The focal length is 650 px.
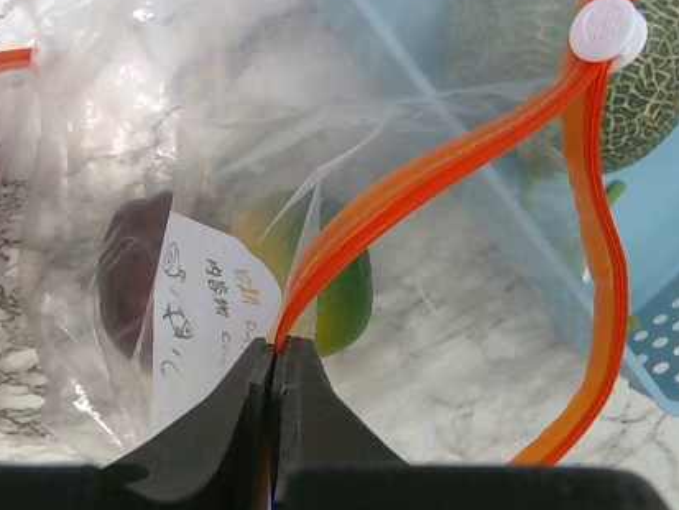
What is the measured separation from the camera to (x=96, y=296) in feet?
1.096

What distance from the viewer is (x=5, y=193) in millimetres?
323

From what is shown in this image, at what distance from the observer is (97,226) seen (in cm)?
33.3

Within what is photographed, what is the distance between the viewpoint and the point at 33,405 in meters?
0.333

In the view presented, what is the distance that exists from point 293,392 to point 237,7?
28.2 centimetres

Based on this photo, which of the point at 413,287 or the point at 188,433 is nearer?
the point at 188,433

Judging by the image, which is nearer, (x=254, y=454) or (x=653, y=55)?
(x=254, y=454)

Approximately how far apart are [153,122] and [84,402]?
153mm

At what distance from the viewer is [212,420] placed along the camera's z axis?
0.093m

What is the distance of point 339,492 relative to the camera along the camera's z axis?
0.032 meters

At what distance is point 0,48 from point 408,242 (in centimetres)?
23.5

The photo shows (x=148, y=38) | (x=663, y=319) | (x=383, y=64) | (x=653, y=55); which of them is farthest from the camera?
(x=663, y=319)

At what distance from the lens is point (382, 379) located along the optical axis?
36.8 cm

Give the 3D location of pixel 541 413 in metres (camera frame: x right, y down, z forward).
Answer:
(0.121, 0.095, 0.389)

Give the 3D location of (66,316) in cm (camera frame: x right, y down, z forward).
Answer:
(-14.4, 3.3, 33.3)

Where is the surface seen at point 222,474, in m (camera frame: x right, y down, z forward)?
(-0.013, 0.025, 0.072)

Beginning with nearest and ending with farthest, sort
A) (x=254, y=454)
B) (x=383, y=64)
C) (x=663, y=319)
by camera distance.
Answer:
(x=254, y=454) → (x=383, y=64) → (x=663, y=319)

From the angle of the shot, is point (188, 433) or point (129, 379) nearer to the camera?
point (188, 433)

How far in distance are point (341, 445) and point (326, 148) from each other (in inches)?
10.39

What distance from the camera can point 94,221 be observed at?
33.2 centimetres

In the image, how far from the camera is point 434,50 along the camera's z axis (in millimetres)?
288

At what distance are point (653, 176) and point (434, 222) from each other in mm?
136

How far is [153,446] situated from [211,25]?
0.294 meters
